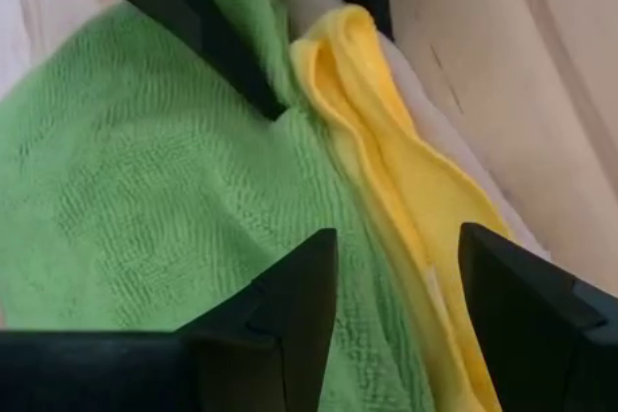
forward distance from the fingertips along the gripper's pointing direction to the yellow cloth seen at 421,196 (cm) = 3.1
